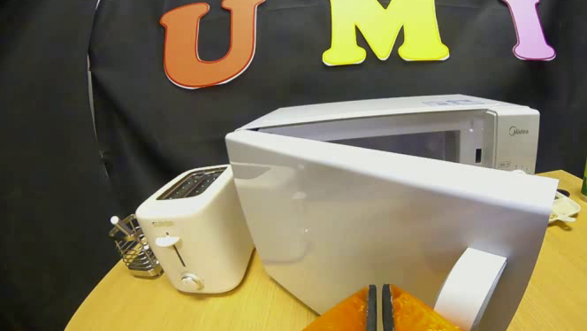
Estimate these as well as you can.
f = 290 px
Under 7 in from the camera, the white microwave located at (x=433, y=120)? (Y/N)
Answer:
N
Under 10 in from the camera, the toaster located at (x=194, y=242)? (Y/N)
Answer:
N
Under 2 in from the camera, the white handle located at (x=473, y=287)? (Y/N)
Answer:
N
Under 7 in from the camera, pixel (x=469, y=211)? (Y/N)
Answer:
Y
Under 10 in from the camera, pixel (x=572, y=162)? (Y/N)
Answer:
N
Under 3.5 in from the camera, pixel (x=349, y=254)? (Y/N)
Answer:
N
